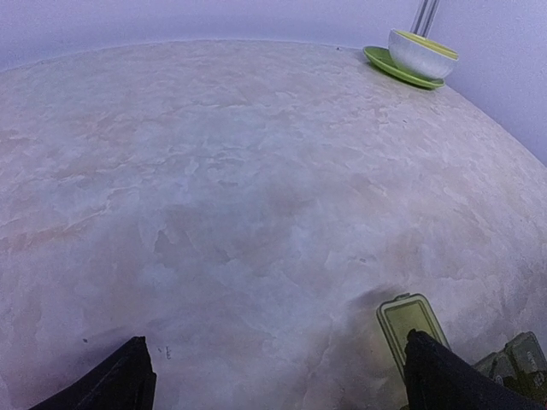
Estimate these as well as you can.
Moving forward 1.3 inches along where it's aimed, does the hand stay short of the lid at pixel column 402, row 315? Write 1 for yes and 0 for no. 0
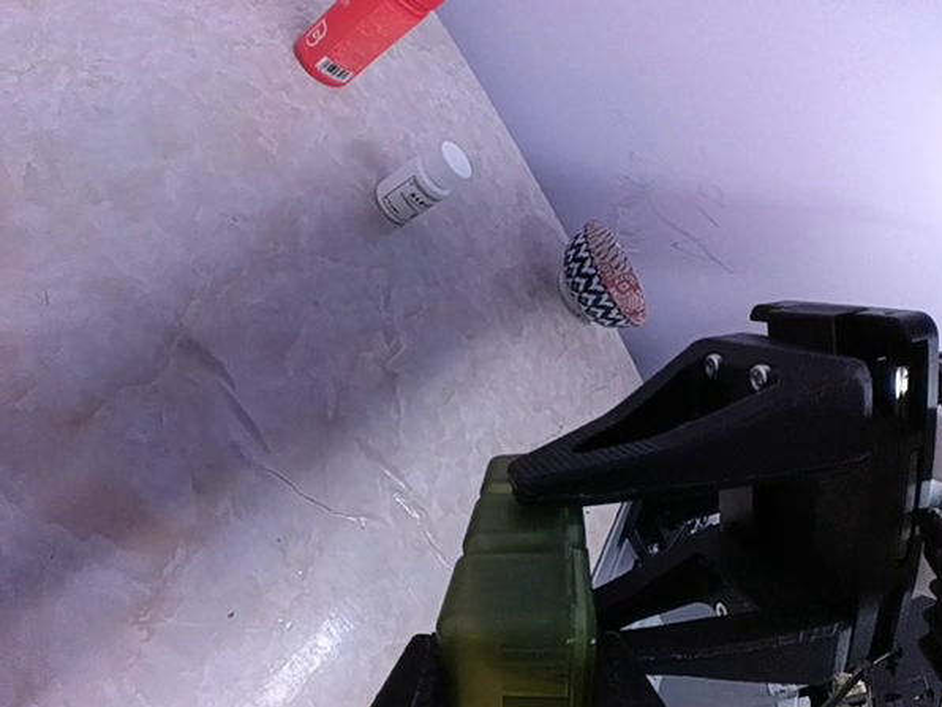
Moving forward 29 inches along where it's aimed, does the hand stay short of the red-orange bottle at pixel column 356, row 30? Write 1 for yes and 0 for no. 0
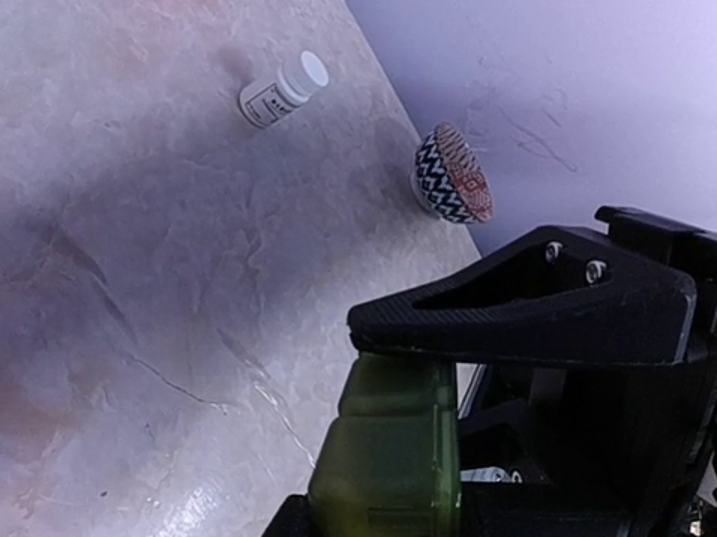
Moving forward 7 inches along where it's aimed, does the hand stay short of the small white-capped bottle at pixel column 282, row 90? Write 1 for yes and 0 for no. 1
